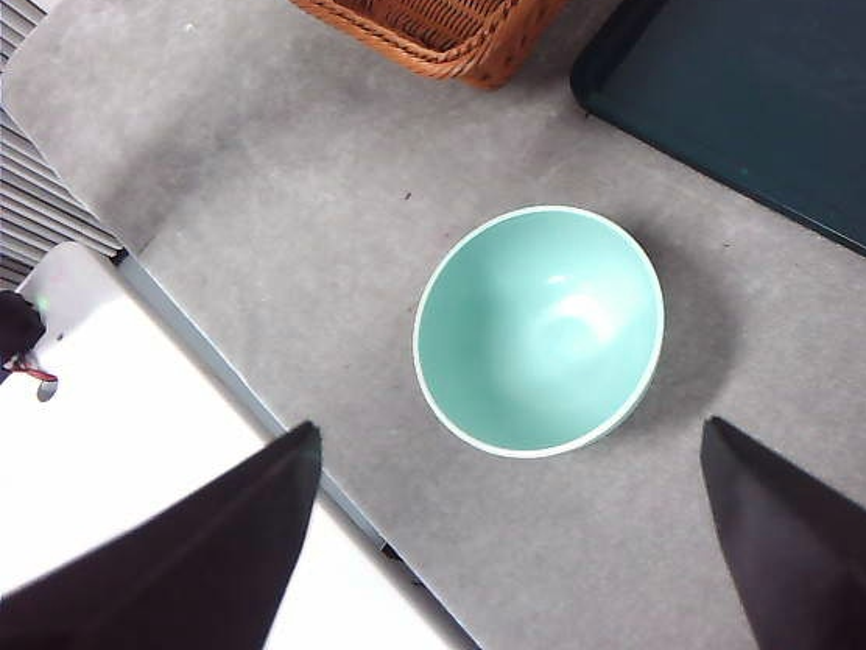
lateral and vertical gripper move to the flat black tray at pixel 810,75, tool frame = right: 16 centimeters and up: 4 centimeters
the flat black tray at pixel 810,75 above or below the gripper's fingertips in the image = above
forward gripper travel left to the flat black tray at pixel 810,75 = 28 centimeters
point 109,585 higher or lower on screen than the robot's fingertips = lower
